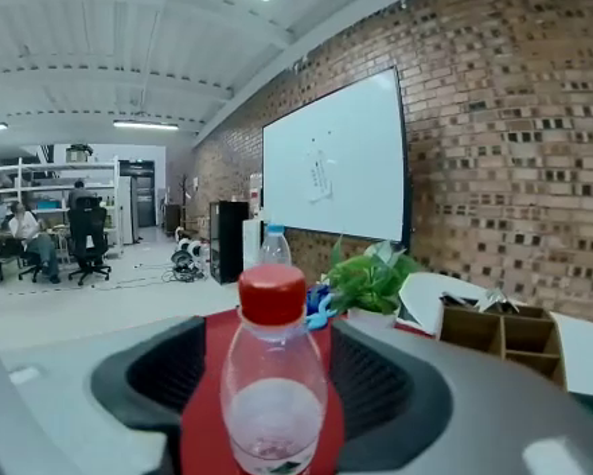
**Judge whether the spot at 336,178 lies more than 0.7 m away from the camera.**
yes

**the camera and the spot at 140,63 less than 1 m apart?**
no

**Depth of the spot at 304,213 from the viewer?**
It's about 1.44 m away.

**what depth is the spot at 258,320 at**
I'd estimate 0.11 m.

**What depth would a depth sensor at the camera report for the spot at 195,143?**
Approximately 4.07 m.

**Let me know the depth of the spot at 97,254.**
1.92 m or so.

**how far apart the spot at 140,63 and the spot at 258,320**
I get 3.34 m.

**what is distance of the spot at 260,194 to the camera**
The camera is 1.92 m from the spot at 260,194.

